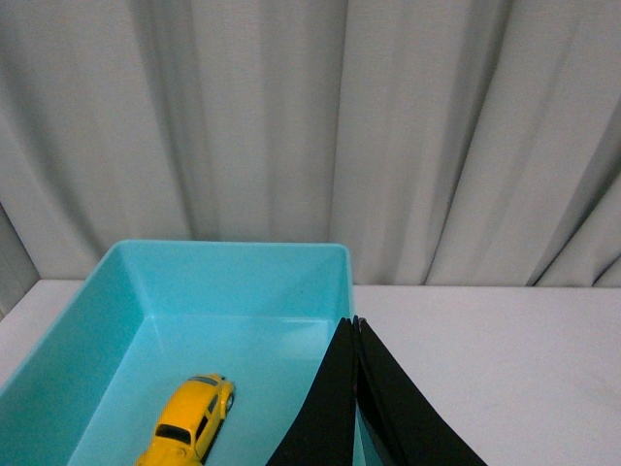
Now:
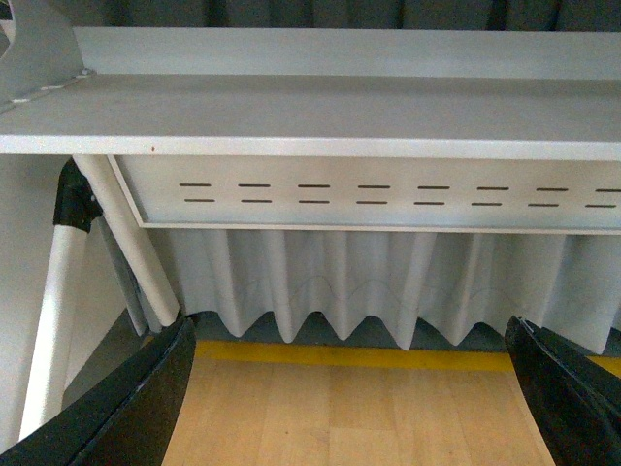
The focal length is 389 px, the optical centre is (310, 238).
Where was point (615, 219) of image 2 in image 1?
out of view
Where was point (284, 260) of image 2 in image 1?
hidden
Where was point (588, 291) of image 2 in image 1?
out of view
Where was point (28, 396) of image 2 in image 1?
out of view
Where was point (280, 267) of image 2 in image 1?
hidden
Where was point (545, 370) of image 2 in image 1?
on the gripper
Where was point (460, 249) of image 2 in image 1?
hidden
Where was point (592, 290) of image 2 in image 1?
out of view
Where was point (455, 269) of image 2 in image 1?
hidden
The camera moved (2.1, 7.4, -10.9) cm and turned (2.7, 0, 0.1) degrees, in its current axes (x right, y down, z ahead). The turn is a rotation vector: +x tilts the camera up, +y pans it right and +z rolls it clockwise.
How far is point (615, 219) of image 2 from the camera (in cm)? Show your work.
Same point in image 1: out of view, so can't triangulate
Estimated depth ≈ 58.1 cm
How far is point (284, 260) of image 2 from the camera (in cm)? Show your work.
Same point in image 1: hidden, so can't triangulate
Estimated depth ≈ 69.4 cm
